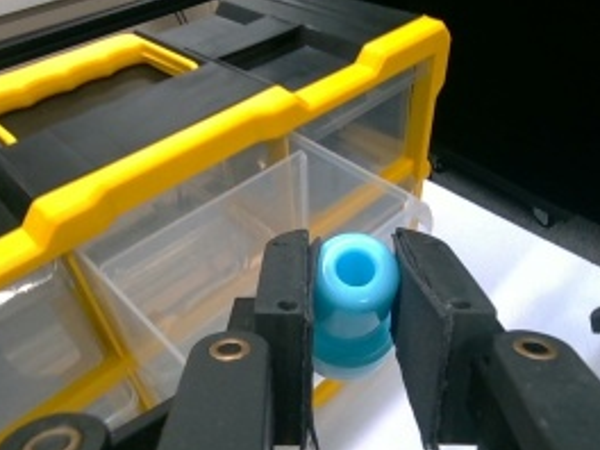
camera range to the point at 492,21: 130 cm
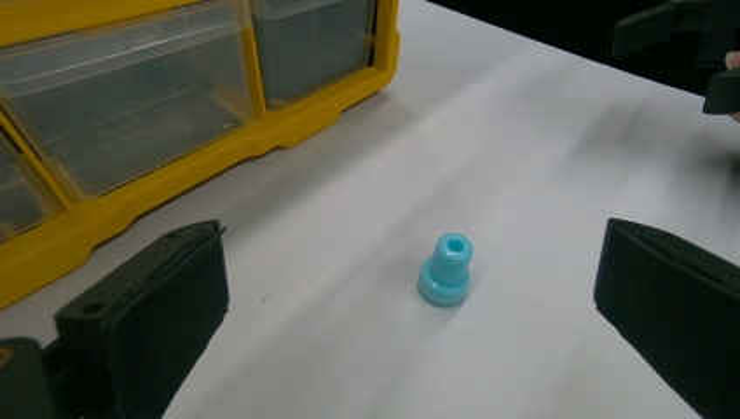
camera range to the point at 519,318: 20 cm
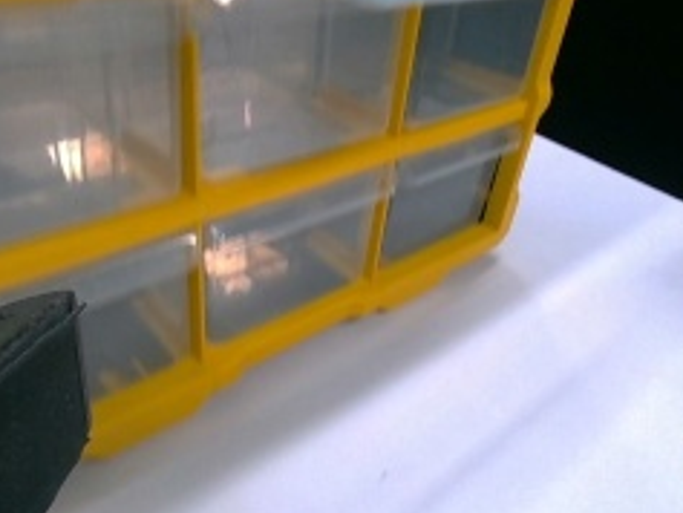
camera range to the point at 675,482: 32 cm
